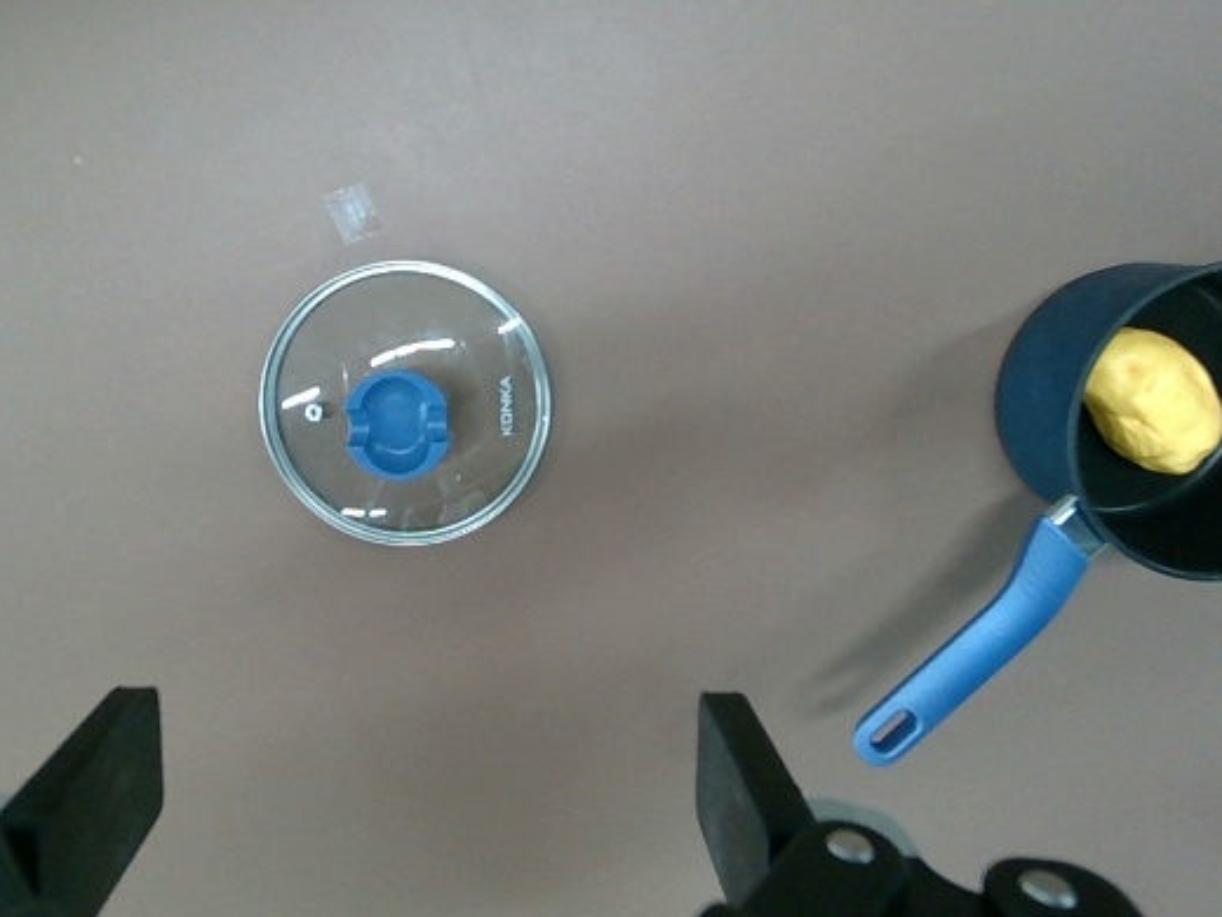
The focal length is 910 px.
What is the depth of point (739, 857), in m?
0.12
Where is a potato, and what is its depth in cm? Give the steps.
Pixel: (1157, 403)
Edge pixels: (1122, 454), (1189, 354)
Size in the image = sqrt((1189 - 1122)^2 + (454 - 354)^2) = 120 px
True size: about 6.5 cm
Depth = focal length * true size / size in the image = 910 * 6.5 / 120 = 49.3 cm
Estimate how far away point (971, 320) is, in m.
0.54
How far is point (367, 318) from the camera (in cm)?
53.9
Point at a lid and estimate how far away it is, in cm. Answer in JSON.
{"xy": [407, 407], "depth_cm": 49.5}
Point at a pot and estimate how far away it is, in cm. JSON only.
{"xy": [1049, 417], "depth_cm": 48.7}
